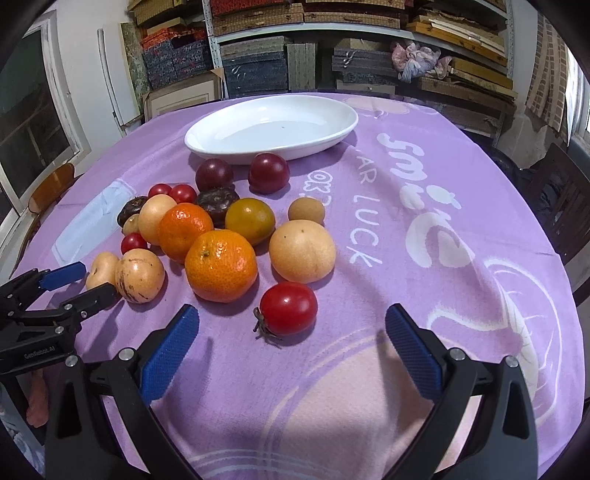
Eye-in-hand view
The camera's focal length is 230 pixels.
Query: So how far is the red tomato seen at (288, 308) from point (332, 200)? No need to be exact.
Result: Approximately 13cm
Query: How far from the camera would you say the red tomato seen at (288, 308) is? No need to be exact.
Result: Approximately 12cm
Query: Check: the pale pear seen at (302, 251) nearer than 30cm to camera? Reply YES or NO.
Result: YES
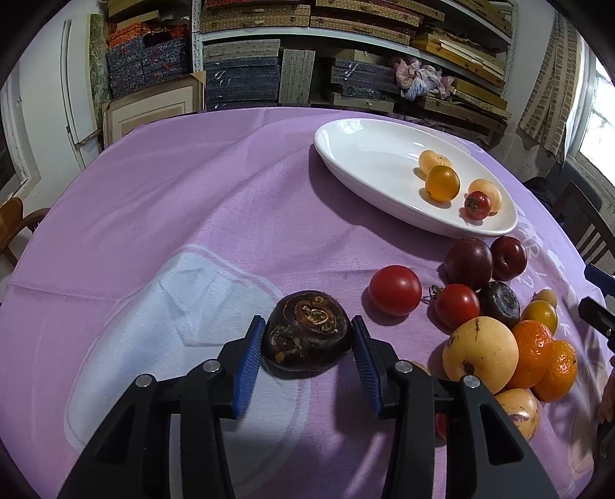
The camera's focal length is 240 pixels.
Query: So how far is point (490, 343) from the desk seen at (173, 215)? No need to be exact.
Result: Approximately 25cm
Query: How far from the camera would you say the desk seen at (173, 215) is? No need to be exact.
Result: Approximately 19cm
Query: Check: point (280, 91) nearer than 150cm to camera? Reply YES or NO.
Result: YES
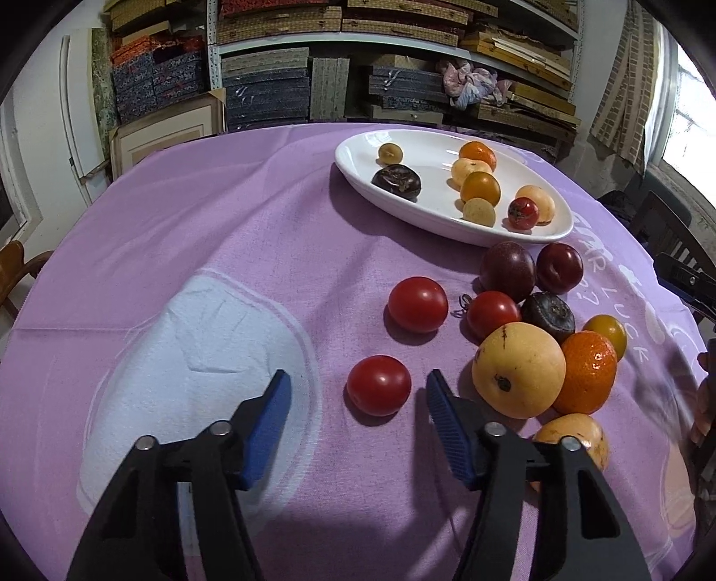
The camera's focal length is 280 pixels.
Query: So how far is the red tomato seen at (379, 385) from point (236, 275)? No need to be exact.
Result: Approximately 11cm
Query: How far from the camera would you say the red tomato seen at (379, 385) is? No need to be exact.
Result: Approximately 11cm
Query: Check: the white oval plate seen at (429, 148) nearer than 70cm to camera? Reply YES or NO.
Result: YES
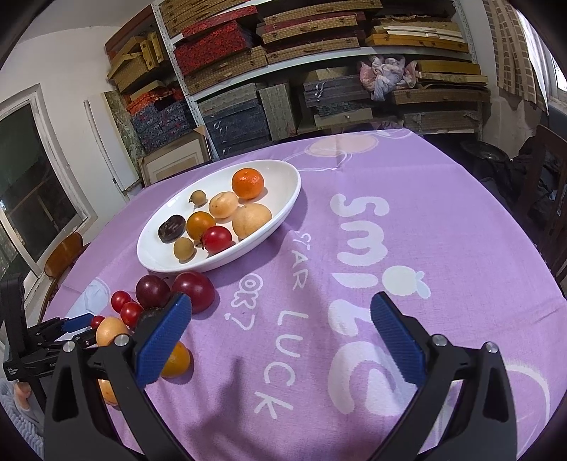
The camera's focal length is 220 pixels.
Query: So how far is the plate seen at (159, 251) from point (400, 348)? No need to be exact.
Result: Approximately 31cm
Query: How far from the camera would you say point (262, 141) is? No need to be exact.
Result: Approximately 131cm
Query: Check: the plate seen at (159, 251) nearer than 35cm to camera? Reply YES or NO.
Result: YES
